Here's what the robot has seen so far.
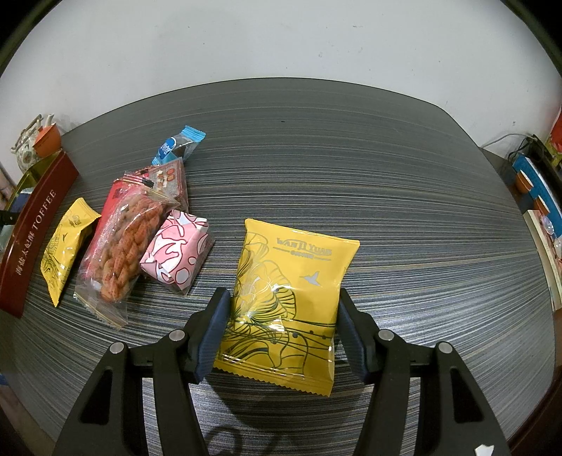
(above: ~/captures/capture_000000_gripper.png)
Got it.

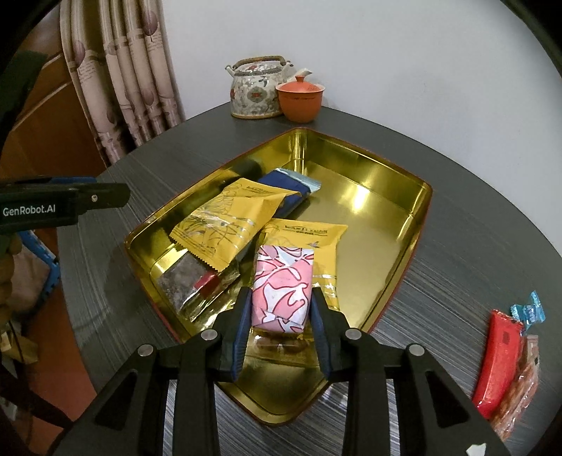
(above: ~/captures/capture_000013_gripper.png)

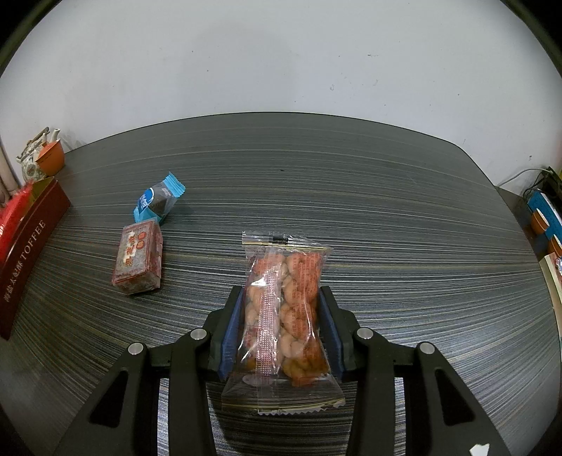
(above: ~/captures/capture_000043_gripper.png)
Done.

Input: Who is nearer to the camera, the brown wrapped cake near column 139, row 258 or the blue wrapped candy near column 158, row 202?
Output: The nearer one is the brown wrapped cake.
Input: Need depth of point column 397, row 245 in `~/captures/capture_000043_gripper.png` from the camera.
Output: Approximately 17.1 cm.
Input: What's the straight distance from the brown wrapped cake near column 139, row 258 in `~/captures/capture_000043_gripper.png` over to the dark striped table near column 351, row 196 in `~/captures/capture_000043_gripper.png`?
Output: I'd say 20.0 cm.
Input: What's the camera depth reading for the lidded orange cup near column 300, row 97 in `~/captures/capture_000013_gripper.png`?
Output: Around 30.9 cm.
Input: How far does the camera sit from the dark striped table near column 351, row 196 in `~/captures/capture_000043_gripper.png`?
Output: Estimated at 20.9 cm.
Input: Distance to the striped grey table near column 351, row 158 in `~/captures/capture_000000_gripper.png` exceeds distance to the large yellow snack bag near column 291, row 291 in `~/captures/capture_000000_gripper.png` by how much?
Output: The gap is 9.8 cm.
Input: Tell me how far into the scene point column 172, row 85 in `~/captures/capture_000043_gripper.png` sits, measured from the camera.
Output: 30.1 cm, roughly.
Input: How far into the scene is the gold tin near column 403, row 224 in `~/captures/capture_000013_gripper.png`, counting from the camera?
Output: Maybe 20.7 cm.
